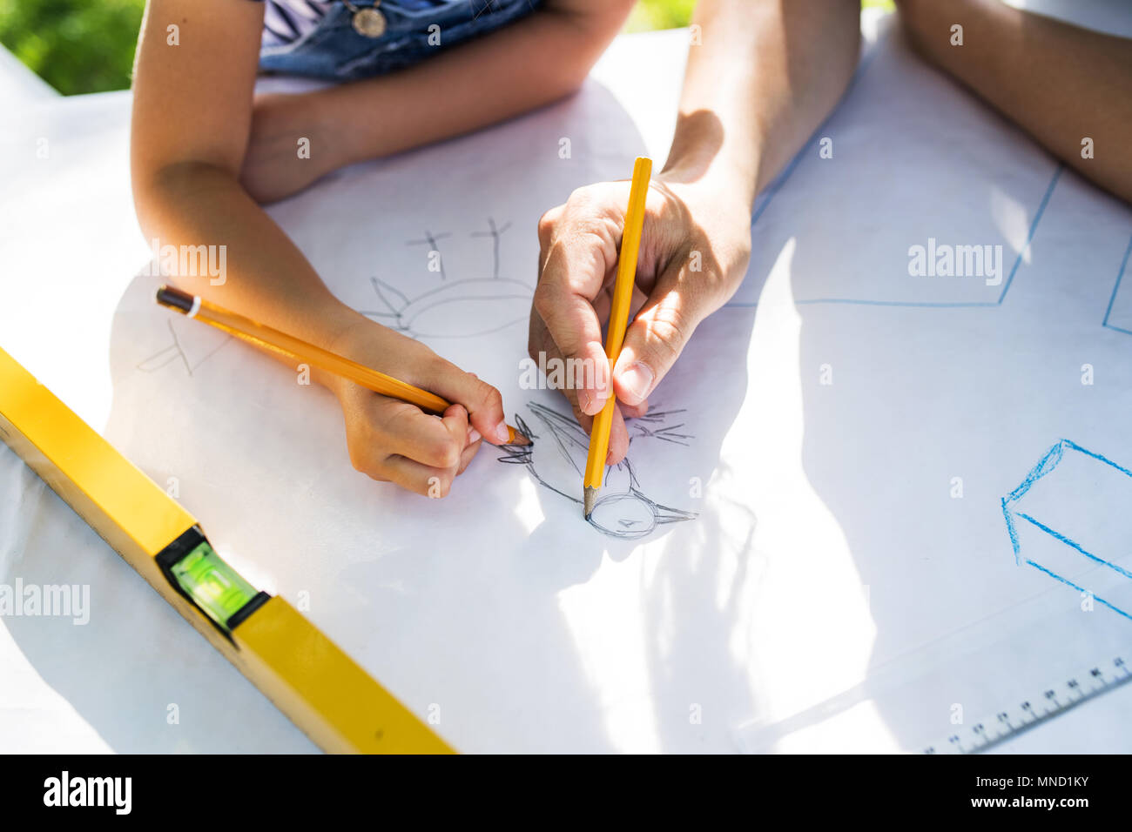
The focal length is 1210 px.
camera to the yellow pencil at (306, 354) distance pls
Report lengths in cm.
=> ~53.5 centimetres
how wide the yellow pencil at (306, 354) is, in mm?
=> ~8 millimetres
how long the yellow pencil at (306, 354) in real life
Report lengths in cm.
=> ~17.5 centimetres
